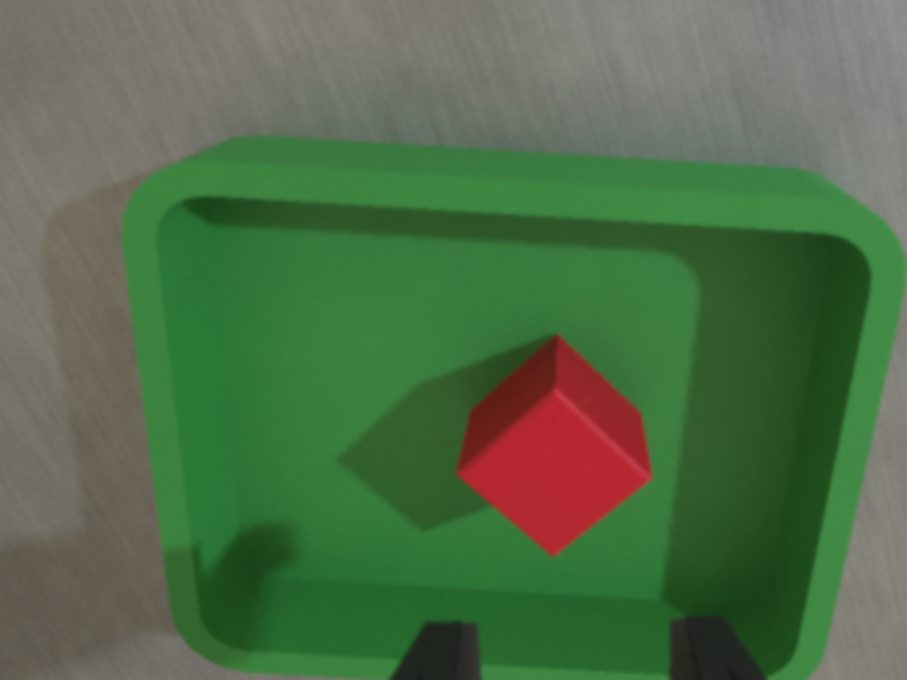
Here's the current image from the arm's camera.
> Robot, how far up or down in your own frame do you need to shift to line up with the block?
In the wrist view, the vertical jog that puts the tool tip in line with the block is 0.007m up.
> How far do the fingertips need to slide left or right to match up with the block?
Measured left/right from the fingertips, the block sits 0.003m left.
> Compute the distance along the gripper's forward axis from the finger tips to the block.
Looking down the gripper's axis, the fingertips are behind the block by 0.042m.
